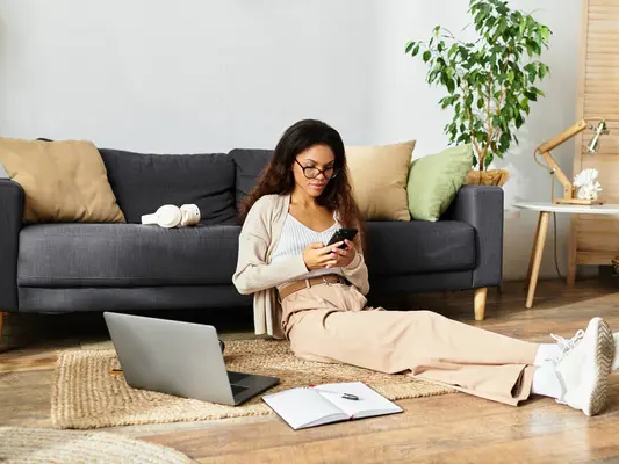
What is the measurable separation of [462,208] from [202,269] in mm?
1244

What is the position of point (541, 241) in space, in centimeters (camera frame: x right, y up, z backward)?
(118, -5, -356)

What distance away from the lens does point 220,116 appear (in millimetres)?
3837

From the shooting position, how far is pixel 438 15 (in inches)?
163

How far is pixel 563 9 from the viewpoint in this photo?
4.32m

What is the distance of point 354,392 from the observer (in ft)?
6.59

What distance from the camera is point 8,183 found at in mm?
2538

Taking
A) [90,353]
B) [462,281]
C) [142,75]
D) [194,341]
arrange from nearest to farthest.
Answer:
[194,341], [90,353], [462,281], [142,75]

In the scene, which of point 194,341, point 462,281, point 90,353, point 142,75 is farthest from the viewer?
point 142,75

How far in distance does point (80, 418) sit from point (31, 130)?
2.09 m

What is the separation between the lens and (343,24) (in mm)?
4020

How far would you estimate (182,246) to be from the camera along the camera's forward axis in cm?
267

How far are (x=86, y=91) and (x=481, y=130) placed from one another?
216 centimetres

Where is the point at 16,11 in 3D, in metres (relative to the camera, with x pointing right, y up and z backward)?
(-1.42, 1.08, -3.46)

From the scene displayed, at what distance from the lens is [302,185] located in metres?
2.43

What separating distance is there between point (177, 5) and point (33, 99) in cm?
88

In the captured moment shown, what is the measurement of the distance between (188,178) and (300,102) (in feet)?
3.22

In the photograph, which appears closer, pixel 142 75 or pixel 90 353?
pixel 90 353

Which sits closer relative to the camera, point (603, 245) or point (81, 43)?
point (81, 43)

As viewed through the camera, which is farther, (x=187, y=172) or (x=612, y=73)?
(x=612, y=73)

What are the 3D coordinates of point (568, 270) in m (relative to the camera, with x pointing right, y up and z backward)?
(1.57, -0.24, -4.24)

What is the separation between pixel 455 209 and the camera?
3268mm

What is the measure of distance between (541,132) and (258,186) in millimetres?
2500
